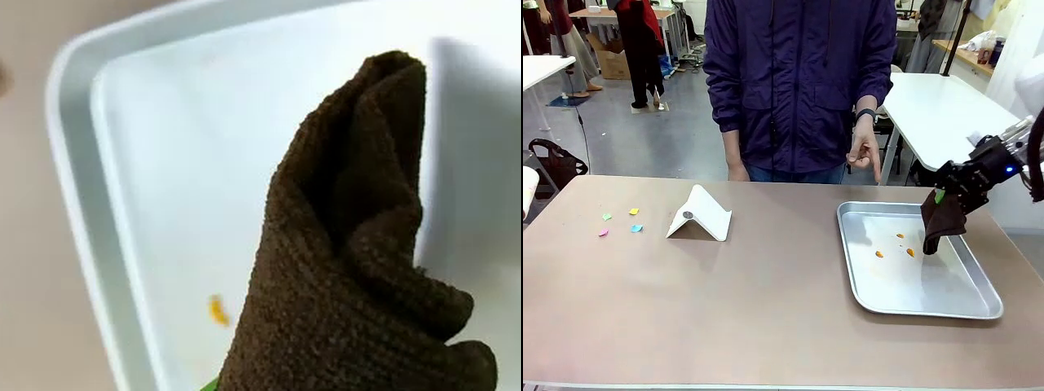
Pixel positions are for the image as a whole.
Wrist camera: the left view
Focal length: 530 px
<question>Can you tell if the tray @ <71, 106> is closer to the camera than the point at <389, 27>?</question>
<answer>no</answer>
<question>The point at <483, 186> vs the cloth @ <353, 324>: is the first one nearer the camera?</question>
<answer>no</answer>
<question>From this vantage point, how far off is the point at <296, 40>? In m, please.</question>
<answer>0.237 metres</answer>
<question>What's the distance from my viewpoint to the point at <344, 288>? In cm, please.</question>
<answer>8.2 centimetres</answer>
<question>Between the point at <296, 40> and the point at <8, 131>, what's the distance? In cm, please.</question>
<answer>28.2 centimetres</answer>
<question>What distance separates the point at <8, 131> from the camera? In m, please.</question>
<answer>0.405 metres</answer>
